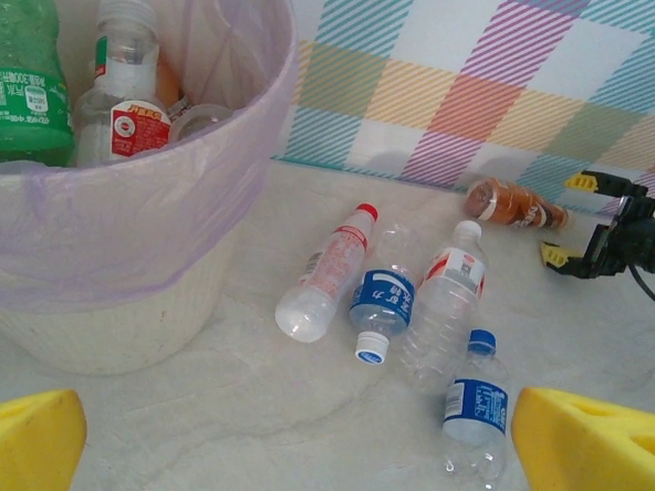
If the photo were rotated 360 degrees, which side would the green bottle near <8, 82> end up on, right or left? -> left
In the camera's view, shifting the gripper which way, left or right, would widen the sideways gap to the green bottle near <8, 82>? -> right
